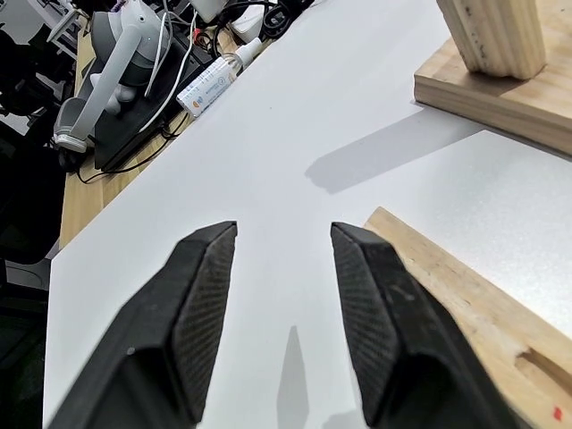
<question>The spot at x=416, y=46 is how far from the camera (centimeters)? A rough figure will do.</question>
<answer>24</answer>
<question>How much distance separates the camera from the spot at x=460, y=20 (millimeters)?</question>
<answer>143</answer>
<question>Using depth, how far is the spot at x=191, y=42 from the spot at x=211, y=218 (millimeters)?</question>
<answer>383</answer>
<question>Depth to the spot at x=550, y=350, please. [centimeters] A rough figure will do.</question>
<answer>12</answer>
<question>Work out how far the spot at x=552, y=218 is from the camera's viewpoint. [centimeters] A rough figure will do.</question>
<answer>14</answer>
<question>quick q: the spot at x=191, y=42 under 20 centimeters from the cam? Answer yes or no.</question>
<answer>no</answer>
